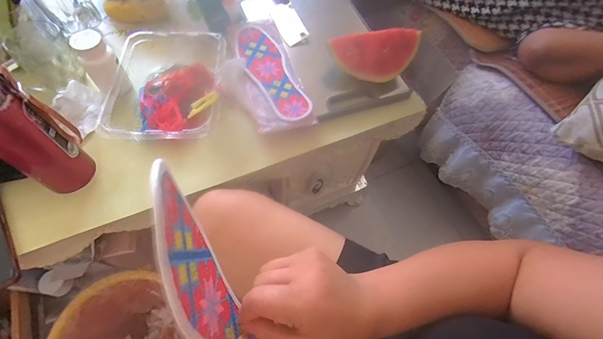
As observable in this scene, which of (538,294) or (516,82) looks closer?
(538,294)

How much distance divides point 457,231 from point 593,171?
1.651 feet

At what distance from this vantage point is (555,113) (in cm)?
65.7

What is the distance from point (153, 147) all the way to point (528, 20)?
2.943ft

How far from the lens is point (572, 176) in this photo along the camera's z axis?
61.5 cm

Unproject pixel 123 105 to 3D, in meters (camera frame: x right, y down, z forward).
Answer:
(-0.299, -0.108, 0.498)

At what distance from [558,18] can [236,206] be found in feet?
2.970

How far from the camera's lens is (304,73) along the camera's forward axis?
0.578 metres

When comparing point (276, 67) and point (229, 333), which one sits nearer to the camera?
point (229, 333)

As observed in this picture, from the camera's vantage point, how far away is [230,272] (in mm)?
413

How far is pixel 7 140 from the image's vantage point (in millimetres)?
337

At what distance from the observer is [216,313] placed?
0.228 meters

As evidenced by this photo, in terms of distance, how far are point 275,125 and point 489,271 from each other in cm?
33.9

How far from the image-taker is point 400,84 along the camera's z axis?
557 millimetres

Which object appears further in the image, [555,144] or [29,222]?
[555,144]

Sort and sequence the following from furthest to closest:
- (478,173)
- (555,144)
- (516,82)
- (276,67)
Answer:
(478,173) > (516,82) > (555,144) > (276,67)

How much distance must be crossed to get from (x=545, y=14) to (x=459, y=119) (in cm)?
31.2

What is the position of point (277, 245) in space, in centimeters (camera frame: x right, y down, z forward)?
(-3.5, 10.9, 42.8)

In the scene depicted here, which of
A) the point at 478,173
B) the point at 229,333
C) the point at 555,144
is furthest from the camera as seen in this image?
the point at 478,173

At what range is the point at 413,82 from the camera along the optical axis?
0.984 m

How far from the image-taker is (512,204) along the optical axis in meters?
0.741

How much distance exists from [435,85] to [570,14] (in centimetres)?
34.0

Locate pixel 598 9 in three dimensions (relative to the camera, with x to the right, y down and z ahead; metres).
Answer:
(0.749, -0.404, 0.747)
